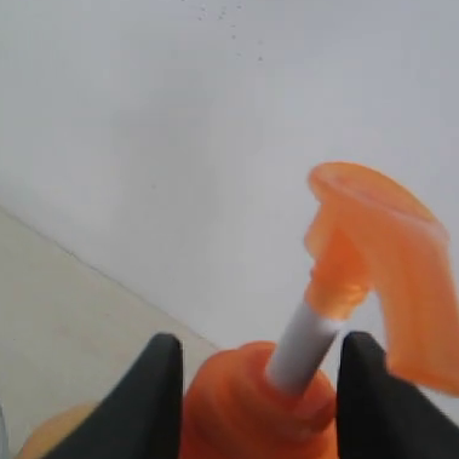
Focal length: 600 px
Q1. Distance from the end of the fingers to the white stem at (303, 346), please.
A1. 1 centimetre.

